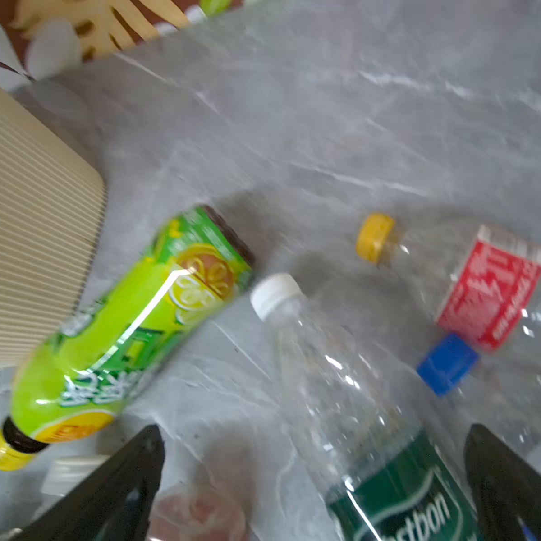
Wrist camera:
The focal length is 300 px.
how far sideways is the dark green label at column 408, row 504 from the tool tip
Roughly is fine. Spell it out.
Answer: four centimetres to the right
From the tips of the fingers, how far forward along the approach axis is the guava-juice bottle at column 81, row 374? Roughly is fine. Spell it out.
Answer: seven centimetres
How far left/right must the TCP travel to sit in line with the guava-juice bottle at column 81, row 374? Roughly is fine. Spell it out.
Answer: fourteen centimetres to the left
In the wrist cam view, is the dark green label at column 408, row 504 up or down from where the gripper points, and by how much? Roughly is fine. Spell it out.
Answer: five centimetres down
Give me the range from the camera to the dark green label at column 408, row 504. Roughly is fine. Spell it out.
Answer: thirteen centimetres
